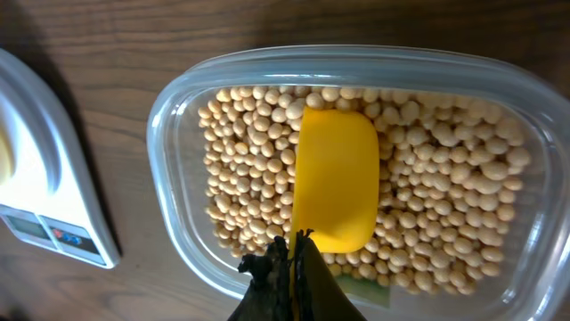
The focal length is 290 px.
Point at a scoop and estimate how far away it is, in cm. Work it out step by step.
Location: (337, 169)
Edges: (332, 251), (342, 112)
Size in the image = sqrt((342 - 332)^2 + (251 - 112)^2) = 139 px
Real size: about 5.5 cm
Depth = focal length * real size / size in the image = 290 * 5.5 / 139 = 11.5 cm
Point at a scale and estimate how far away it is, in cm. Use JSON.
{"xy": [50, 209], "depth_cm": 27.8}
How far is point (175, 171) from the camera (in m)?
0.140
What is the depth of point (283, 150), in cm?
13.2
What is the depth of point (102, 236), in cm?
28.0
